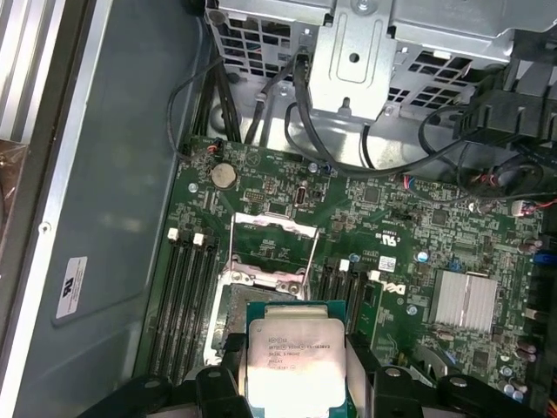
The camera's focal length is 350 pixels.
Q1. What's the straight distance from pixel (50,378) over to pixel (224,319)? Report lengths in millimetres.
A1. 127 mm

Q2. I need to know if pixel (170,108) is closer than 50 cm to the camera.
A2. yes

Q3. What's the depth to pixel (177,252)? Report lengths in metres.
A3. 0.28 m

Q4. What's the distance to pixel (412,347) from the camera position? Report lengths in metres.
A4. 0.28 m

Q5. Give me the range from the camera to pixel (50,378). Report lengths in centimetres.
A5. 17 cm

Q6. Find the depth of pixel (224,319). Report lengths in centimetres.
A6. 28 cm

